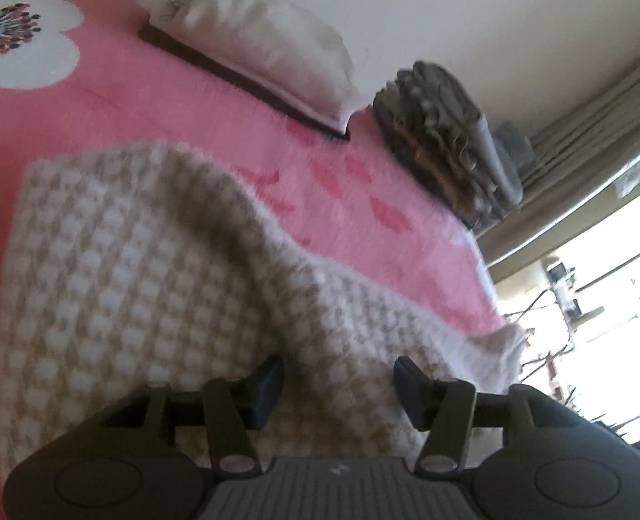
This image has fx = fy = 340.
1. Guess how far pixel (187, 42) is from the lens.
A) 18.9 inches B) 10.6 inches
B
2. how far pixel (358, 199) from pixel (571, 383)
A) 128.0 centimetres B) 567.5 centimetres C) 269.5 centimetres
C
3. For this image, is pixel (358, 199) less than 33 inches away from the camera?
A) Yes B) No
A
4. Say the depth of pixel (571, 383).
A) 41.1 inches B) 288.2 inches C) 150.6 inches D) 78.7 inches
D
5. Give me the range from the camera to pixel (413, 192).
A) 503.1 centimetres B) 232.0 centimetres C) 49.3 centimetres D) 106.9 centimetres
C
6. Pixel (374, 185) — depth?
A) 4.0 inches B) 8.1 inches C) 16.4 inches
C
